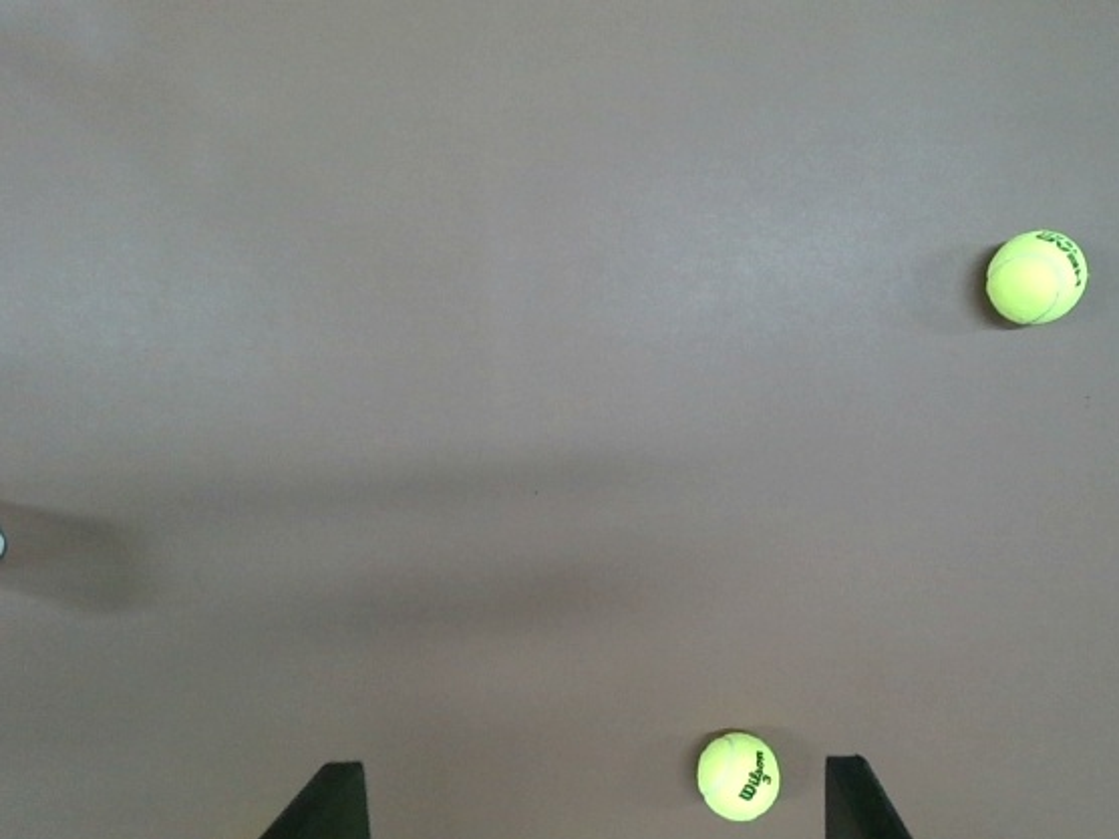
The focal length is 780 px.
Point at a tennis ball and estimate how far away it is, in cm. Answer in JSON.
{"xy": [1035, 286], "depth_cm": 54.6}
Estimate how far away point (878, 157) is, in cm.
58.4
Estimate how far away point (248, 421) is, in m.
0.63
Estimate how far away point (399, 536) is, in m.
0.65
